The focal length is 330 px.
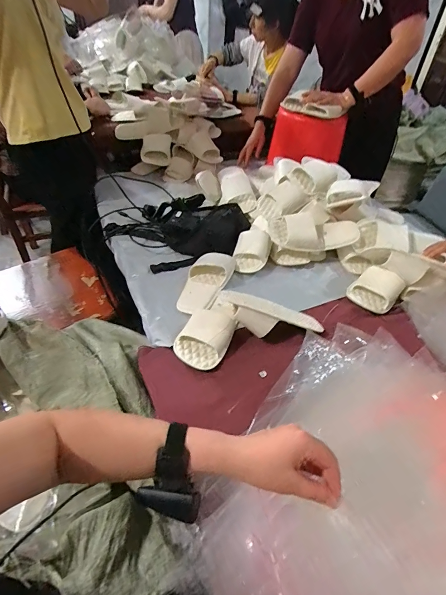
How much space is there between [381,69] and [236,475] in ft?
4.502

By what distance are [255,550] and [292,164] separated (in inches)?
39.01

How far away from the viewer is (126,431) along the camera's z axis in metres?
0.379

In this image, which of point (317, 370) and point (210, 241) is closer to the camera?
point (317, 370)

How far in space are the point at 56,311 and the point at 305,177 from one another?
3.000ft

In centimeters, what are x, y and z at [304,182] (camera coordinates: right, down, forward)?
(24.8, -35.2, 101.2)

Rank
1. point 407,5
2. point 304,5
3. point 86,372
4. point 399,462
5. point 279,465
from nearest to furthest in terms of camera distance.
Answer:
1. point 279,465
2. point 399,462
3. point 86,372
4. point 407,5
5. point 304,5

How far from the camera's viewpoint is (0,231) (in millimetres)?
2210

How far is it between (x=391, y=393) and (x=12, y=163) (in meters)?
1.874

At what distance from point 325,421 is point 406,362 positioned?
0.166m

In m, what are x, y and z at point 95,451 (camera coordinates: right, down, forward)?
(-0.140, 0.168, 0.364)

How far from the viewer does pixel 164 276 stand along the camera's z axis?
0.848 metres

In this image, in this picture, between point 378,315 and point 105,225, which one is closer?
point 378,315

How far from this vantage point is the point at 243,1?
1708 mm

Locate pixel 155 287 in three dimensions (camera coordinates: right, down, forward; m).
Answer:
(-0.167, -0.025, 0.816)

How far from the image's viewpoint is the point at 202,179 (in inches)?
42.77

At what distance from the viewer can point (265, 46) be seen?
6.245 feet

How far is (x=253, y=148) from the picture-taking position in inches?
55.92

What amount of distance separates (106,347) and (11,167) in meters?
1.432

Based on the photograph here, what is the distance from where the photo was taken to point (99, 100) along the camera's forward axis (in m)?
1.514

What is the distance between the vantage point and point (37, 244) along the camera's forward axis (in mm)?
2034

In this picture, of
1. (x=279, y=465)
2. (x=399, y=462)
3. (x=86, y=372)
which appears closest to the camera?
(x=279, y=465)

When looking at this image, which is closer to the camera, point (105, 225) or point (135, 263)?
point (135, 263)
